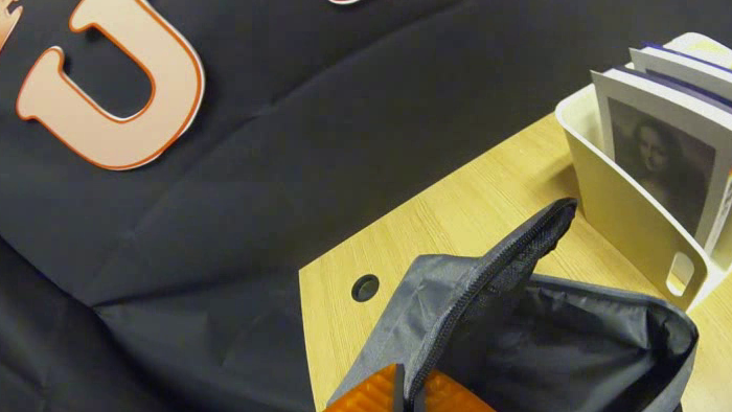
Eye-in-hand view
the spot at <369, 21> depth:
15.9 inches.
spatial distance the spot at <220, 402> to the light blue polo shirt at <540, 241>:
No light blue polo shirt in this image.
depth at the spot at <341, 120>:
19.9 inches.
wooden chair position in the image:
No wooden chair in this image.
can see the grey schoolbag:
Yes.
